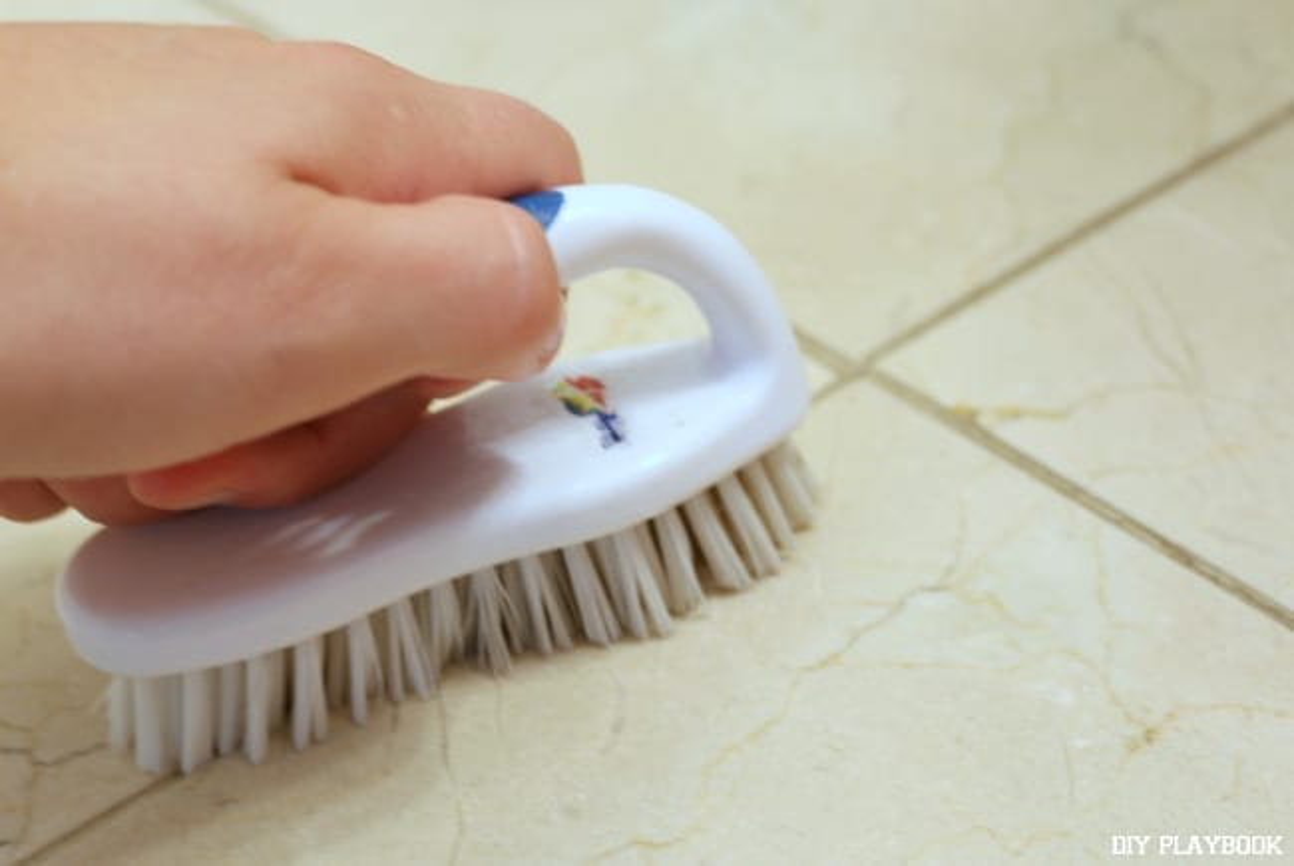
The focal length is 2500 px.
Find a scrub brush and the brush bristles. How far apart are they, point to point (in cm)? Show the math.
Scrub brush: at (470, 520), depth ≈ 42.4 cm
Brush bristles: at (472, 624), depth ≈ 44.4 cm
Gap in the image plane ≈ 1.9 cm
Depth gap = 44.4 − 42.4 = 2.0 cm
Total distance = √(gap in the image plane² + depth gap²) = √(1.9² + 2.0²) = 2.8 cm
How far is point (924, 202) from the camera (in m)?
0.550
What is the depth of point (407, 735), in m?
0.433
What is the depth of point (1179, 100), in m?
0.578
